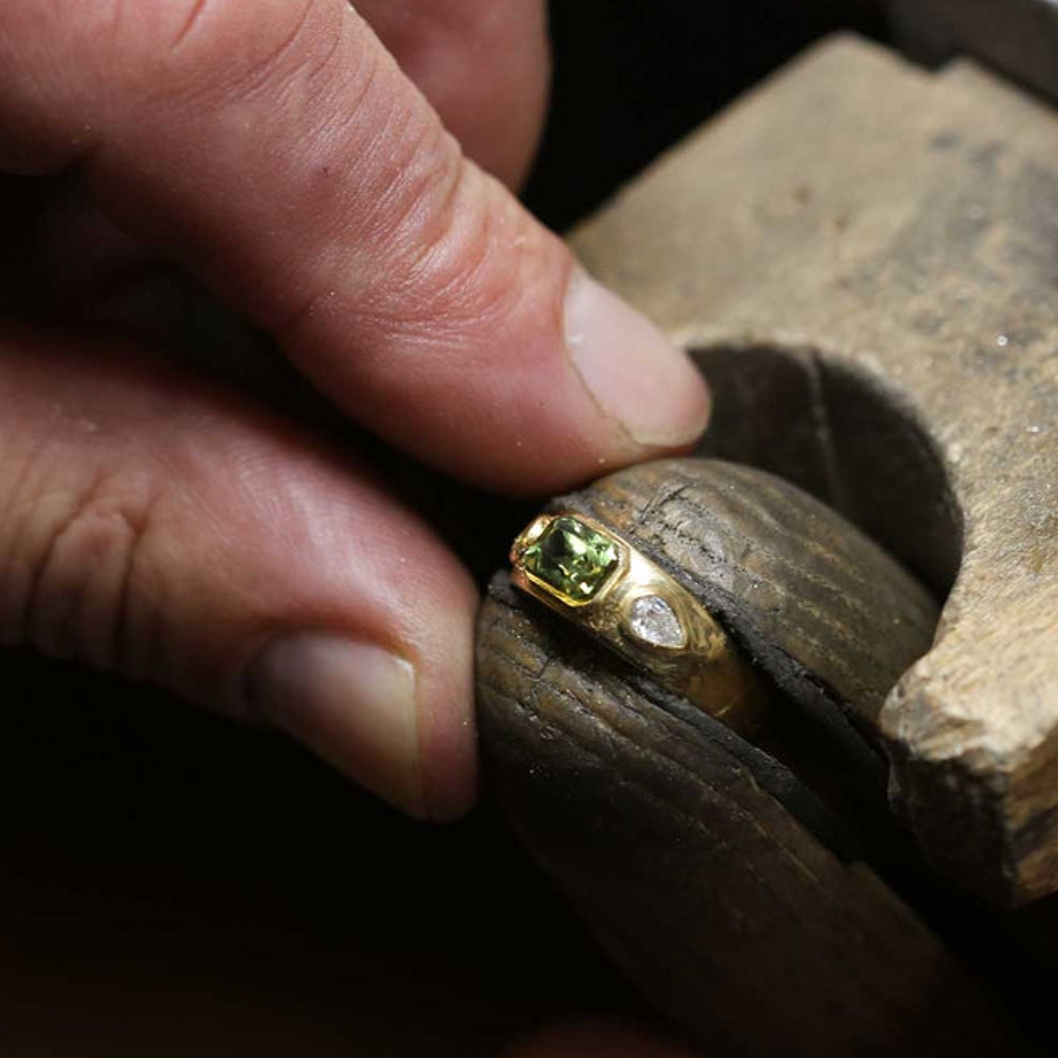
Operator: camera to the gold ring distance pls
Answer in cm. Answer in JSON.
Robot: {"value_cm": 17.1}
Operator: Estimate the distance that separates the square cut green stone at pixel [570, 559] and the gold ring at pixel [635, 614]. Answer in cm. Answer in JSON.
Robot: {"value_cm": 0.6}
